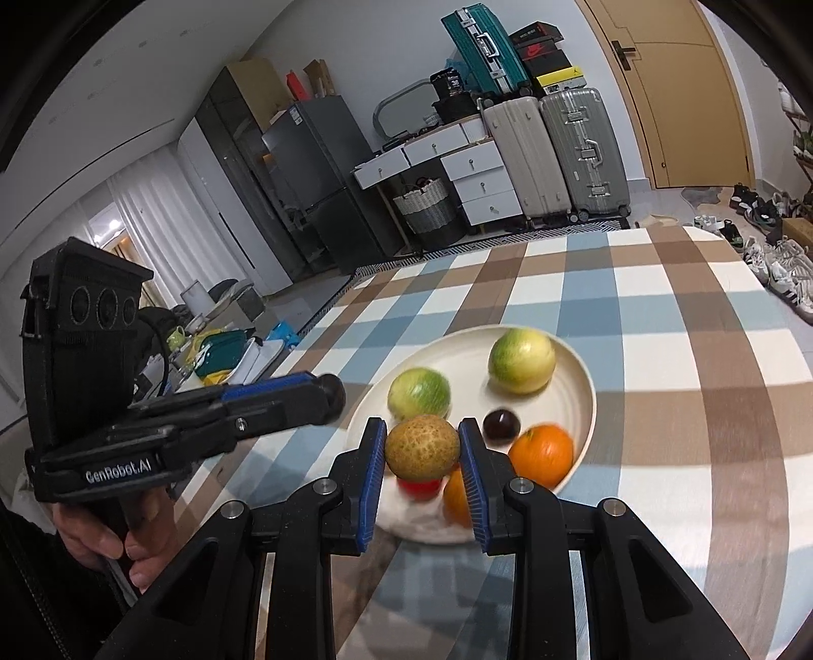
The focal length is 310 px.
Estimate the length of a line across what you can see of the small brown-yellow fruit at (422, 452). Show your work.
True size ≈ 2.6 cm
Endpoints: (422, 415), (422, 482)
Size in pixels = 482 − 415 = 67 px
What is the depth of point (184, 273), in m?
2.710
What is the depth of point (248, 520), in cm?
6.4
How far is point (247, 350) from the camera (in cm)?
83.8
